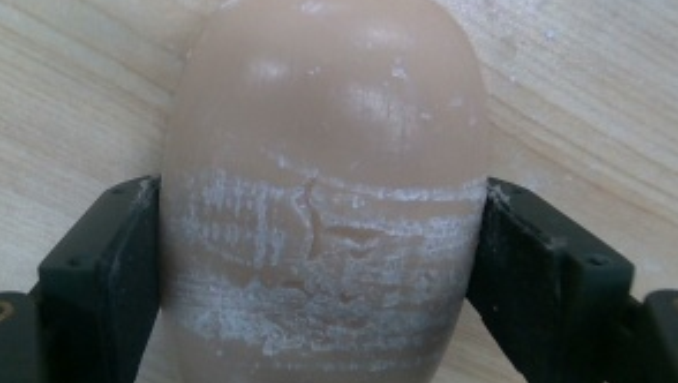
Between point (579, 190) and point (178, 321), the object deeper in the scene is point (579, 190).
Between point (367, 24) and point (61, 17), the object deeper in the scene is point (61, 17).
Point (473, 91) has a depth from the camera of 79 mm.
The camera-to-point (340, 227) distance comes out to 72 mm.
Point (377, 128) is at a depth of 71 mm.
